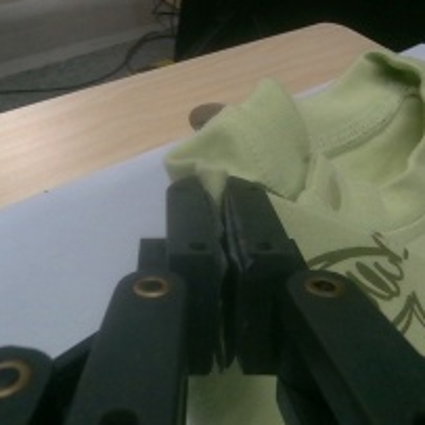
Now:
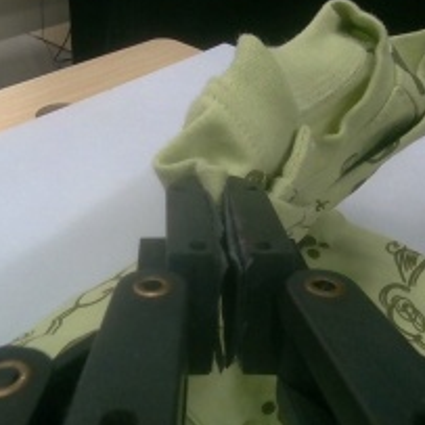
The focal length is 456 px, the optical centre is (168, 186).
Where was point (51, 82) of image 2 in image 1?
[202, 71]
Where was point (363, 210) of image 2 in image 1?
out of view
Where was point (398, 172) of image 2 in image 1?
out of view
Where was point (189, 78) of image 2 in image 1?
hidden
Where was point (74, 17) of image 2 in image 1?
out of view
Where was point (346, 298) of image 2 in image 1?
on the gripper
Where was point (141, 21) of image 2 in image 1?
out of view
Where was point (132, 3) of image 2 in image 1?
out of view
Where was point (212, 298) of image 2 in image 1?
on the gripper
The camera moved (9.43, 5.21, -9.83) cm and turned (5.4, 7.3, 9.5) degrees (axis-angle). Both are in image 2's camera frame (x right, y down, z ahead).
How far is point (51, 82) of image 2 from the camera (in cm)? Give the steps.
In image 1: (202, 71)
Lens distortion: small
Corrected for the turn = (202, 71) rotated by (-5.4, -7.3, -9.5) degrees = (128, 116)
Disparity in x = 128 - 51 = 77 px
Pixels from centre = 128 - 168 = -40 px
Depth = (focal length * move right - pixels from centre * move ahead) / disparity = (456 * 9.43 - (-40) * (-9.83)) / 77 = (4300.08 - 393.2) / 77 = 3906.88 / 77 = 50.7 cm
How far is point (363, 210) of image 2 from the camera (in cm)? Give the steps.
In image 1: out of view, so can't triangulate
Estimated depth ≈ 33.9 cm
